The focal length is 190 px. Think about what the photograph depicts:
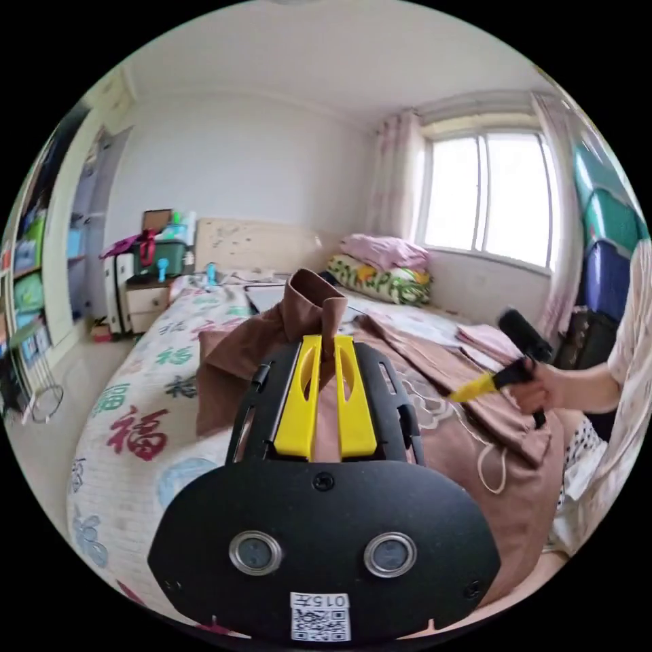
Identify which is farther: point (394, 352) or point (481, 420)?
point (394, 352)

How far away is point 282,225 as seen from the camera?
1684 mm

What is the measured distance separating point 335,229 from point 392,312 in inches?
57.07

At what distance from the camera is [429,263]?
1423 millimetres

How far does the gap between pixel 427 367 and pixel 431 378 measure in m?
0.044

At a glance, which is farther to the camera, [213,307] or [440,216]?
[440,216]

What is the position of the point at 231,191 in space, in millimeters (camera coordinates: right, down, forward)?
(-900, -1322, 1360)

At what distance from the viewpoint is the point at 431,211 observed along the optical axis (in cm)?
153.3

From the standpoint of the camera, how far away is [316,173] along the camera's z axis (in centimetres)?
163.9

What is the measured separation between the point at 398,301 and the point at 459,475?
1.217 metres

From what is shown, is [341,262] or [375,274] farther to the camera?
[341,262]

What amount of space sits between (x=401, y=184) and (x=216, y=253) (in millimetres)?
1829

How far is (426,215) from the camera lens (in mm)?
1569

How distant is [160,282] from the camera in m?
1.059

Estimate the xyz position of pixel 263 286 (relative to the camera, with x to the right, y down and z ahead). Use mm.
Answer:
(-435, -316, 1244)

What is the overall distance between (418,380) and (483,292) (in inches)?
49.98

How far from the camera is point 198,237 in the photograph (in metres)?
1.324

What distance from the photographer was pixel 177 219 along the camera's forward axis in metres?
1.080

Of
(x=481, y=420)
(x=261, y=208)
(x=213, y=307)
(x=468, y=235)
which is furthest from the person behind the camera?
(x=261, y=208)

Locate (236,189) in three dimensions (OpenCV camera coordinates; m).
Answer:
(-0.860, -1.342, 1.375)

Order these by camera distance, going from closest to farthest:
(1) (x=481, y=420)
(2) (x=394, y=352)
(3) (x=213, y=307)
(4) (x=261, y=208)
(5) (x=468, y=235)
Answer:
(1) (x=481, y=420) < (2) (x=394, y=352) < (3) (x=213, y=307) < (5) (x=468, y=235) < (4) (x=261, y=208)

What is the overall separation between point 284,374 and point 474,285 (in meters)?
1.585

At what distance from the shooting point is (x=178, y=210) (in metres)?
1.199
